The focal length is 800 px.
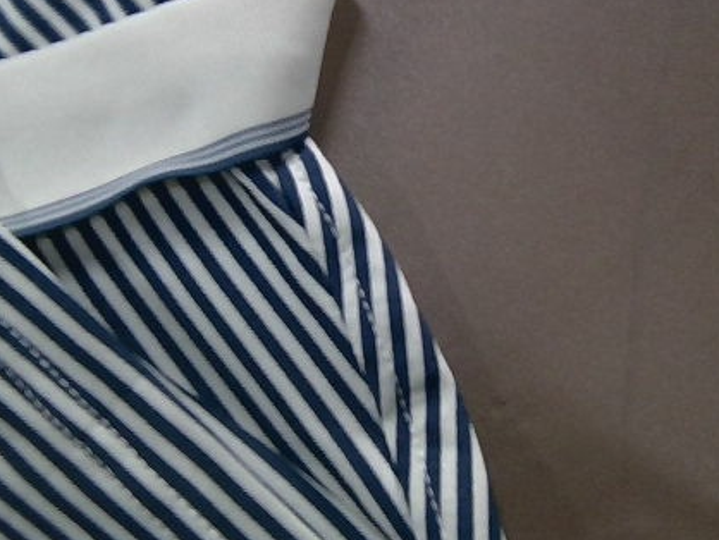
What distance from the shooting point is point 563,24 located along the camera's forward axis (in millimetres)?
175

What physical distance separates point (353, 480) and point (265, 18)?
0.097 metres

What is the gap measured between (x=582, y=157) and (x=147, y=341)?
3.94 inches

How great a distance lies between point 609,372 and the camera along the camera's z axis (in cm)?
15.9

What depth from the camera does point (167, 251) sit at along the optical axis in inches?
6.82

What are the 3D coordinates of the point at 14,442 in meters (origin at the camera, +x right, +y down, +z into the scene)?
(-0.069, 0.035, 0.163)

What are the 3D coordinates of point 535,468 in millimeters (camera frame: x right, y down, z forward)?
(36, 40, 157)

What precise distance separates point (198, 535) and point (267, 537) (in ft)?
0.044

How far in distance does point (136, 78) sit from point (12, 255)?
0.148ft

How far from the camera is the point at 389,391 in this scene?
6.39 inches

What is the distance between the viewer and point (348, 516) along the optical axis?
0.515 feet

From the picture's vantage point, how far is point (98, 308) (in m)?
0.174

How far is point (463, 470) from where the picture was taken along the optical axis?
15.8cm

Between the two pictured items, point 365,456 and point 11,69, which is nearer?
point 365,456

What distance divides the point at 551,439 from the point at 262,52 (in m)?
0.100

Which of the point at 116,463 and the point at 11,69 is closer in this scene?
the point at 116,463

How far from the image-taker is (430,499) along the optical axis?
15.7 cm

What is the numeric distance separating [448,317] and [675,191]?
5.5 centimetres

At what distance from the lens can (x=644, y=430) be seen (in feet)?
0.512

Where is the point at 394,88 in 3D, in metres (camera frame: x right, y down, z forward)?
(0.008, -0.040, 0.176)
